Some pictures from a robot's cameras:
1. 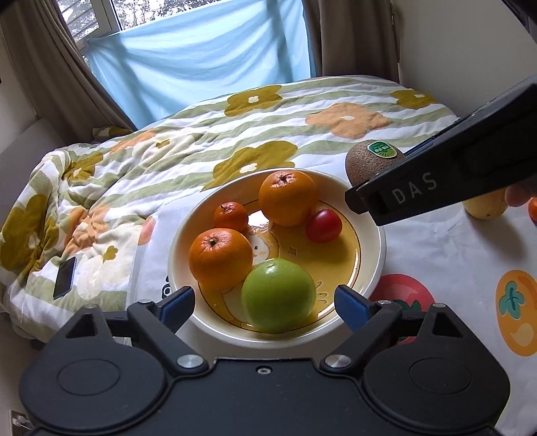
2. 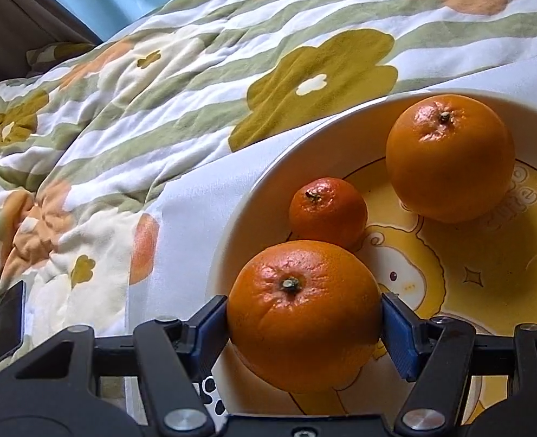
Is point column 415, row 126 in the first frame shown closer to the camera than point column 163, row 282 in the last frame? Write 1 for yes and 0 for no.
0
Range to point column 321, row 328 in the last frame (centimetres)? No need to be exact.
12
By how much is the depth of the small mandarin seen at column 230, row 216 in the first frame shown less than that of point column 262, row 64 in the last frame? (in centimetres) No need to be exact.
44
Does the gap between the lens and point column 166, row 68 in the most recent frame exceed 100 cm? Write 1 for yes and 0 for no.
0
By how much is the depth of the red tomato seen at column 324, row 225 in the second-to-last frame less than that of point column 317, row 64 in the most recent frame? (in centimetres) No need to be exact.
38
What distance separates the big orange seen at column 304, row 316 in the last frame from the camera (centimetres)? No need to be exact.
12
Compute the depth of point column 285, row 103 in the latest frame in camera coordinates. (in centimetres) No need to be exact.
58
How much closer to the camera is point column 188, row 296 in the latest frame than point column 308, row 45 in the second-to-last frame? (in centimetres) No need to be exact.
91
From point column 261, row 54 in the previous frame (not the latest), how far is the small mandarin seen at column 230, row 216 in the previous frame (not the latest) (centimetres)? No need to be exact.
140
